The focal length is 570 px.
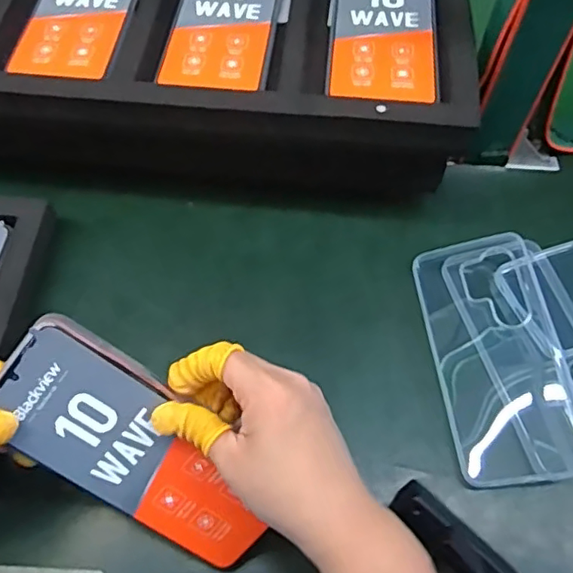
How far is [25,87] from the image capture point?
395mm

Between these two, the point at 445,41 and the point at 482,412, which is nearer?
the point at 482,412

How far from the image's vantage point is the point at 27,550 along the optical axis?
13.97 inches

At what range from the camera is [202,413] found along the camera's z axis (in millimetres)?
288

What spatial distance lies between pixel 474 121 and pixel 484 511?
0.251m

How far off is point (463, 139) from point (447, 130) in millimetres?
15

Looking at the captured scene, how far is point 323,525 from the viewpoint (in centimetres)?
25.3

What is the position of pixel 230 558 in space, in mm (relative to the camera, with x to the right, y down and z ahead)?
(-33, 160, 330)

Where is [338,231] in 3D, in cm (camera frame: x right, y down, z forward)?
(4.2, -4.5, 47.1)

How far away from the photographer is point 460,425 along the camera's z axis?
15.50 inches

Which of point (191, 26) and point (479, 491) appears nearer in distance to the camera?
point (479, 491)

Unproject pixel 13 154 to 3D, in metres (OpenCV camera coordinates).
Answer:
(-0.231, -0.111, 0.474)

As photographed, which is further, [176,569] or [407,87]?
[407,87]

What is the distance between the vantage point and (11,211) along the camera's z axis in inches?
17.37

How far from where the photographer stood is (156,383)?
29.9 cm

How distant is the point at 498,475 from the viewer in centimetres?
36.9

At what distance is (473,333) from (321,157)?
171 mm

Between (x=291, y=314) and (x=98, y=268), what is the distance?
0.158m

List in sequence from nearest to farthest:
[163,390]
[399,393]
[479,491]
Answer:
[163,390], [479,491], [399,393]

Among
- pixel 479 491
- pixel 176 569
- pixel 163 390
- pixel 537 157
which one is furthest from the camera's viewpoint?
pixel 537 157

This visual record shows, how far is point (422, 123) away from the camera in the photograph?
15.14 inches

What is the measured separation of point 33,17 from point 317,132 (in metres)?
0.249

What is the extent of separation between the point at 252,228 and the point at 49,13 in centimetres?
23.6
